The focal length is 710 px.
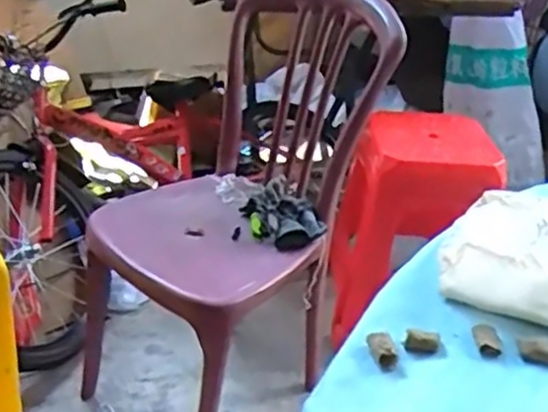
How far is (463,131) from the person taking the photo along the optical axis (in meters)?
1.742

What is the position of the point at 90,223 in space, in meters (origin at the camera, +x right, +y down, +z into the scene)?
(-0.355, 0.033, 1.374)

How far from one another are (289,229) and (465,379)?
0.864m

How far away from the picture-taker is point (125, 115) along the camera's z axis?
2.910 meters

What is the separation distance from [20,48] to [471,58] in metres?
1.416

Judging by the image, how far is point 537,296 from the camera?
0.516 meters

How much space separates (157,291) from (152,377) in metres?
0.506

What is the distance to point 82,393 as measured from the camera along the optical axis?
1658 millimetres

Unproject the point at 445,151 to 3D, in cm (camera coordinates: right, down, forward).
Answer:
(40.1, -12.8, 164.3)

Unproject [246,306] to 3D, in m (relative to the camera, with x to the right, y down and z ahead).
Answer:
(-0.046, 0.171, 1.221)

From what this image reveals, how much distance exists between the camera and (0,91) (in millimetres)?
1799

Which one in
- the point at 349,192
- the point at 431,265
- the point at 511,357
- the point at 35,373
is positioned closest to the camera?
the point at 511,357

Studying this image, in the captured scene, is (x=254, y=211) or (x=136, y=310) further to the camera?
(x=136, y=310)

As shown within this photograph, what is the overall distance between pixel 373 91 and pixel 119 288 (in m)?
1.008

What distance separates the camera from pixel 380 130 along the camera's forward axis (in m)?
1.710

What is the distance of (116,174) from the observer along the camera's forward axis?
2.524 meters

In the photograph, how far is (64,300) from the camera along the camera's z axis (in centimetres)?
180.3

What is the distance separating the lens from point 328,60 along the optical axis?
1468 mm

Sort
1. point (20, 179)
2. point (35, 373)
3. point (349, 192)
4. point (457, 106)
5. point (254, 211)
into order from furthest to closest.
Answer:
point (457, 106)
point (349, 192)
point (20, 179)
point (35, 373)
point (254, 211)

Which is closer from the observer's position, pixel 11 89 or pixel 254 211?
pixel 254 211

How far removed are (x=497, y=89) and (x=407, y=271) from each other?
1858 mm

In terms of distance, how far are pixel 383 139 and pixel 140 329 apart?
0.773m

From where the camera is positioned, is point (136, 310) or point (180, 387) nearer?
point (180, 387)
